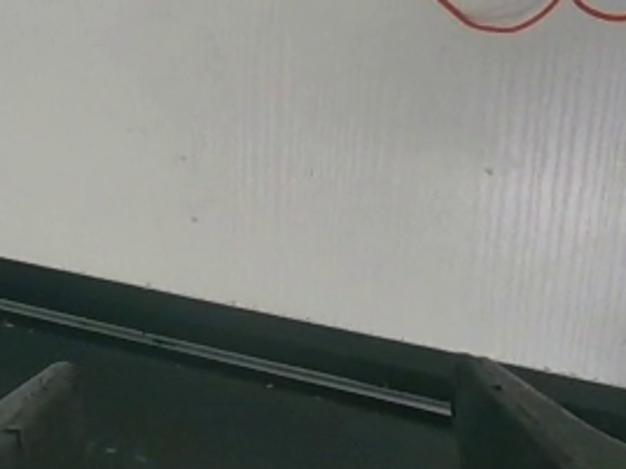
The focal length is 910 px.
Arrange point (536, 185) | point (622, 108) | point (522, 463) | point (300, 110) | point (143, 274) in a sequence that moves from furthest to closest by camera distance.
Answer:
point (143, 274), point (300, 110), point (536, 185), point (622, 108), point (522, 463)

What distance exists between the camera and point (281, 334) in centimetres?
42.5

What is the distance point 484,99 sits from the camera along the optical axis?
347 millimetres

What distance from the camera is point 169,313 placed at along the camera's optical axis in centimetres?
44.3

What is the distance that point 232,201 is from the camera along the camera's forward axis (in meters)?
0.404

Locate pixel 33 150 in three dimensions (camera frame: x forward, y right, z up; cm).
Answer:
(43.2, -13.4, 4.0)

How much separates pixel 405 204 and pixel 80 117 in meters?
0.155

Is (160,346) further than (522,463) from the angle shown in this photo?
Yes

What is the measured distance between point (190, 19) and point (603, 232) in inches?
7.30

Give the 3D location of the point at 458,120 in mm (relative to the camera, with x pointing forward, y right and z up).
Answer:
(354, 56, 44)

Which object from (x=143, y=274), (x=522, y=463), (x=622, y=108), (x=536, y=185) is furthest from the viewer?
(x=143, y=274)

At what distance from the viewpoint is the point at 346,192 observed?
1.254 feet

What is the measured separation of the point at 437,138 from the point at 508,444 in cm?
25.3

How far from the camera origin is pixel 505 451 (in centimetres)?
11.6

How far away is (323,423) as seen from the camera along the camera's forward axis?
43.0 cm

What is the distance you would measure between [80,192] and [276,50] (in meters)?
0.127

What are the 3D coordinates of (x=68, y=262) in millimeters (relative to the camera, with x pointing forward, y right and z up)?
(451, -122, -14)

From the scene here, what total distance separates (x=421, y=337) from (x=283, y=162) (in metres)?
0.096

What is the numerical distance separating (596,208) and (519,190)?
2.9cm

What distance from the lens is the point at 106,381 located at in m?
0.468

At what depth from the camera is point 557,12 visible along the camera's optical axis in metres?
0.327

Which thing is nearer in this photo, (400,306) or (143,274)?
(400,306)

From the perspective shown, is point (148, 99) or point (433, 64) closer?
point (433, 64)
